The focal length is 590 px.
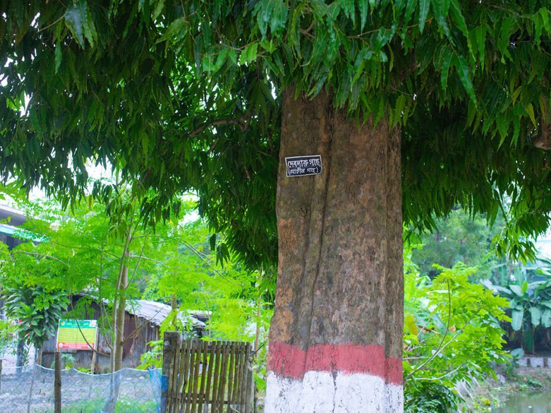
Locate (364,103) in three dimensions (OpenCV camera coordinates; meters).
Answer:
(0.44, -0.51, 2.94)

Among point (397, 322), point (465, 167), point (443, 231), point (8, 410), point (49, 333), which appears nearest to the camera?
point (397, 322)

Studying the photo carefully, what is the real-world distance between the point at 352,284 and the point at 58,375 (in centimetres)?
576

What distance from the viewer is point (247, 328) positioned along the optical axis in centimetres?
1231

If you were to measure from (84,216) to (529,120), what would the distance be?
839 centimetres

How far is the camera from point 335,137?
3.55 meters

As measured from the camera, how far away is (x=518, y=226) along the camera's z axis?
6.24 m

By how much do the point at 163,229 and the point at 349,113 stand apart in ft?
25.9

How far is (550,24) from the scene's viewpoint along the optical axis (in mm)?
2575

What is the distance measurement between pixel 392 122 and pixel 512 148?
191cm

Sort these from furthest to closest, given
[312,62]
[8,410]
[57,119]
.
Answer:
[8,410] > [57,119] > [312,62]

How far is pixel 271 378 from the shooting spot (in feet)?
11.0

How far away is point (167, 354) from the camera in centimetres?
720

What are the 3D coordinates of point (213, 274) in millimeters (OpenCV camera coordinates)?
(-1350, 1496, 13023)

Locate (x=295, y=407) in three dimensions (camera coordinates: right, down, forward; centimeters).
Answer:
(11, 107, 315)

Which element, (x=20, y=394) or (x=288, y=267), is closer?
(x=288, y=267)

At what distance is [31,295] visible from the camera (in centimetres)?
1648

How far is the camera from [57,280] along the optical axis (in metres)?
10.7

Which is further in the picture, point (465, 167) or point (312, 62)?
point (465, 167)

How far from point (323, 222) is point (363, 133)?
1.88ft

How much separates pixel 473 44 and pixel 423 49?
0.23m

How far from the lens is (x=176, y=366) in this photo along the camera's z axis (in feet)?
23.7

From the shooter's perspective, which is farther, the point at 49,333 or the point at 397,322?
the point at 49,333
